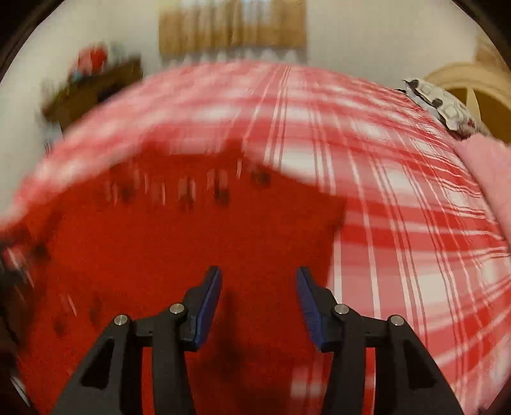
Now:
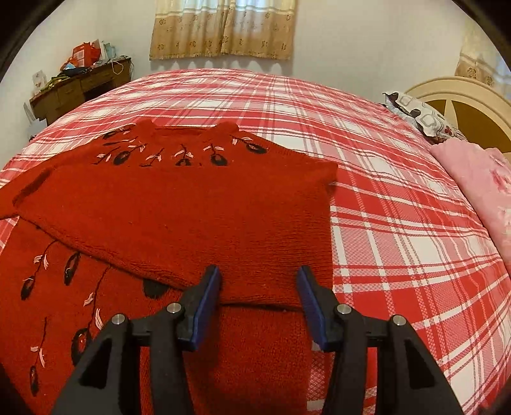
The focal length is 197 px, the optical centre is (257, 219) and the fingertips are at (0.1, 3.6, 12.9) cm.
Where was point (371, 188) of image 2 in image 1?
[384, 213]
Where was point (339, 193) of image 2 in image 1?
[346, 232]
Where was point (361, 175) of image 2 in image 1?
[375, 199]
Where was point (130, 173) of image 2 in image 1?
[136, 209]
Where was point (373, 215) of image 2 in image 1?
[381, 250]
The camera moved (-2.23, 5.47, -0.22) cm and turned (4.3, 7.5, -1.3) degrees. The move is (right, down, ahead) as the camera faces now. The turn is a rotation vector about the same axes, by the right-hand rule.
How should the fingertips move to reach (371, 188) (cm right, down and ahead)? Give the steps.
Match in image 1: (384, 213)
Lens distortion: too large to triangulate
Depth by eye ≈ 22.7 cm
Right of the camera ≈ 15.2 cm
Down from the camera ≈ -4.2 cm
From the fingertips = (right, down, depth) − fingertips = (15.2, -4.2, 22.7) − (0.1, 3.6, 12.9) = (15.1, -7.8, 9.8) cm
Is that point where the fingertips would close? no
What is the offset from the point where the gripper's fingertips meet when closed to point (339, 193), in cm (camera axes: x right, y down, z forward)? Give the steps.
Match in image 1: (346, 232)
Lens distortion: small
Without the rotation = (346, 232) rotated by (-4.3, -7.5, 1.3) degrees = (317, 248)
Disparity in y = 248 − 193 = 55 px
Pixels from centre = 248 − 219 = 29 px
Depth = (focal length × move down − pixels from centre × move ahead) ÷ disparity = (197 × 5.47 − 29 × (-0.22)) ÷ 55 = (1077.59 − (-6.38)) ÷ 55 = 1083.97 ÷ 55 = 19.7 cm
Right of the camera ≈ 8.9 cm
Down from the camera ≈ -2.8 cm
From the fingertips = (right, down, depth) − fingertips = (8.9, -2.8, 19.7) − (0.1, 3.6, 12.9) = (8.8, -6.4, 6.8) cm
Is that point where the fingertips would close? no
